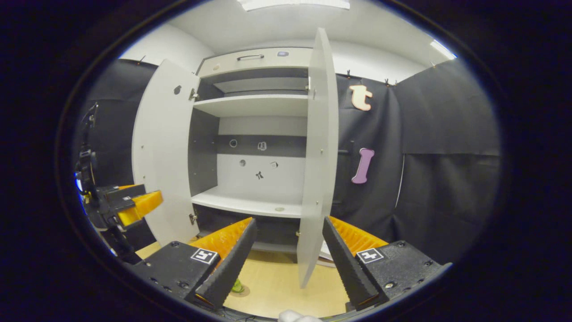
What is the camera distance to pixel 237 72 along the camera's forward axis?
449mm

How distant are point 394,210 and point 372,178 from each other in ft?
1.398

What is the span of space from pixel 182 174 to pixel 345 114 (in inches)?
41.40

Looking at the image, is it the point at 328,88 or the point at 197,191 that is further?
the point at 197,191

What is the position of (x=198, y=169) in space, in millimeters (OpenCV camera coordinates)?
(-408, 27, 574)

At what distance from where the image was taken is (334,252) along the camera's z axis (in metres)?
0.097

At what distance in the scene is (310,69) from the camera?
367 millimetres

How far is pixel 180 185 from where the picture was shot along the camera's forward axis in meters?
0.449

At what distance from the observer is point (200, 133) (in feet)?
1.839

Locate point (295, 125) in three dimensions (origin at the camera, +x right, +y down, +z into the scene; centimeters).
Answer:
(4.5, -21.5, 67.9)

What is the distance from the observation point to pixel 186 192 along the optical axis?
18.99 inches

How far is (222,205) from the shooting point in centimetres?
50.9

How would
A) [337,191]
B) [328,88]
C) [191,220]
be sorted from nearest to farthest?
[328,88], [191,220], [337,191]

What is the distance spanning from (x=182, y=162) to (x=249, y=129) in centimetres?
37.9

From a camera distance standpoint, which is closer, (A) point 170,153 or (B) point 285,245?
(A) point 170,153

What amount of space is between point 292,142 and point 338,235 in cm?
61.9

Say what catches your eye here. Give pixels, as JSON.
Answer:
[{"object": "bottle", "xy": [236, 286]}]

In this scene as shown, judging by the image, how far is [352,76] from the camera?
2.895 feet
